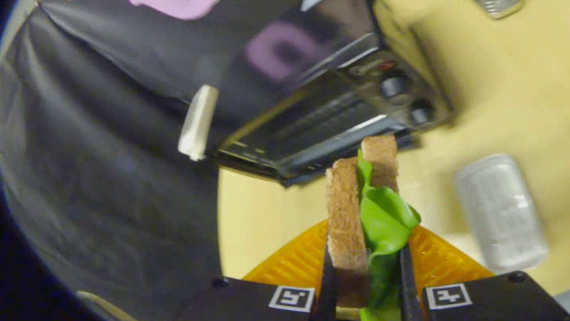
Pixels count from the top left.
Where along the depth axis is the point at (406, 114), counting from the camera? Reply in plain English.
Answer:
The point at (406, 114) has a depth from the camera of 10.5 inches.
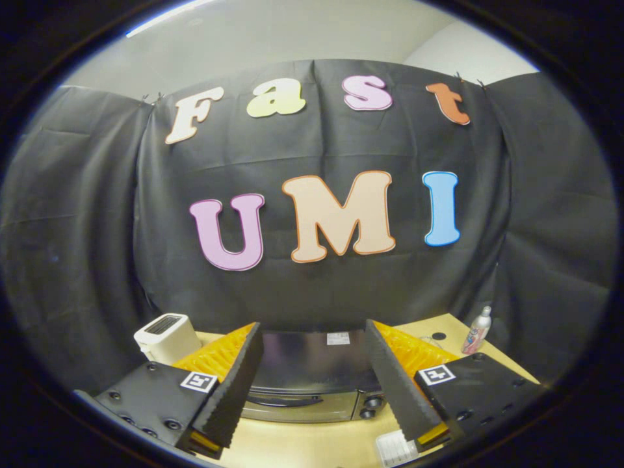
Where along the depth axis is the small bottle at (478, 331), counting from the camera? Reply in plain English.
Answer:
The small bottle at (478, 331) has a depth from the camera of 16.0 inches.
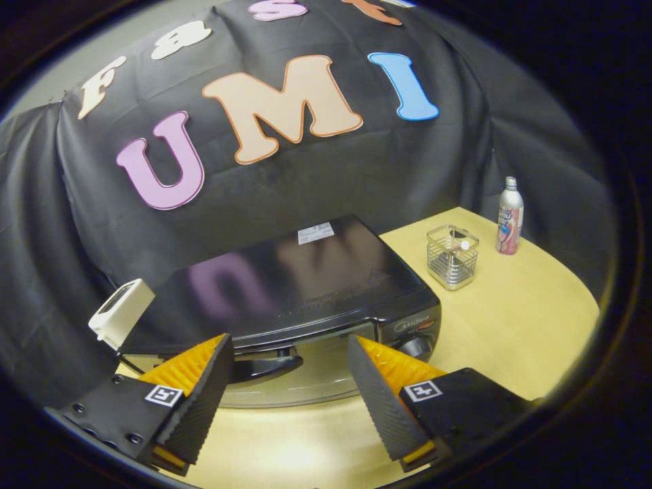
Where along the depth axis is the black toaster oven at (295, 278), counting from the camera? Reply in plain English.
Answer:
The black toaster oven at (295, 278) has a depth from the camera of 7.8 inches.
